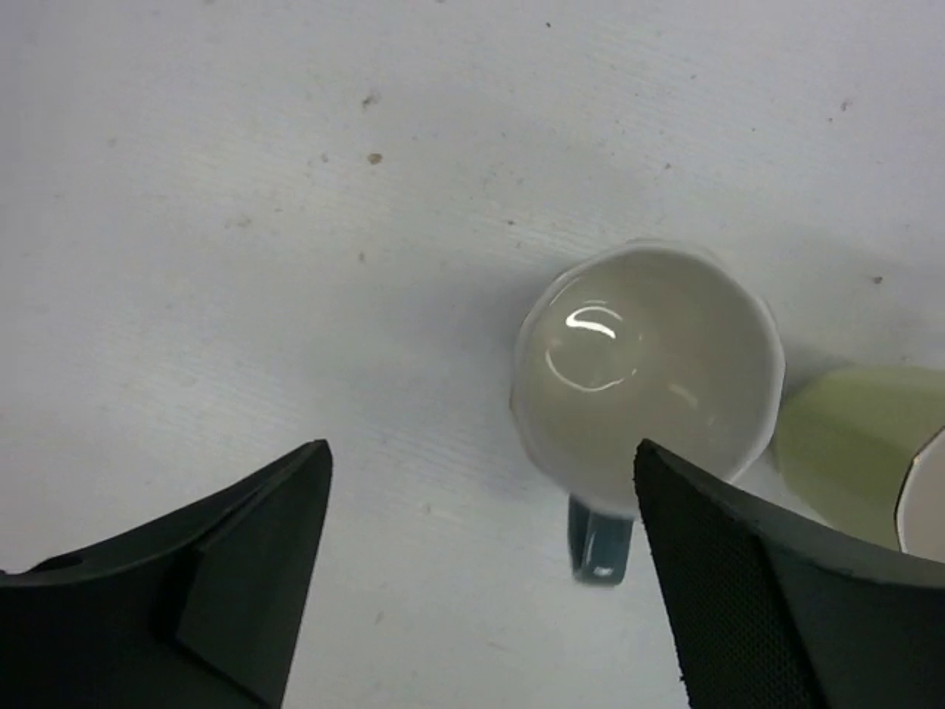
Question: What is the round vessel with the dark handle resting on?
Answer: It is resting on a whitish surface with small dark specks.

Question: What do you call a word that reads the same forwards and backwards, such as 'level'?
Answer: A palindrome

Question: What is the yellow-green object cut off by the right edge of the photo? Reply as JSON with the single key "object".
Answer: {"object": "cup"}

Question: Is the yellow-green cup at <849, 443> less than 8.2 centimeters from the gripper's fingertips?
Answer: no

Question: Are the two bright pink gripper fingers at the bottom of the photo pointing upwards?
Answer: The gripper fingers do point upwards, but they are black, not bright pink.

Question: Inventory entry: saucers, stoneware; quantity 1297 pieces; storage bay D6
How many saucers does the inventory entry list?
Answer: 1297 pieces

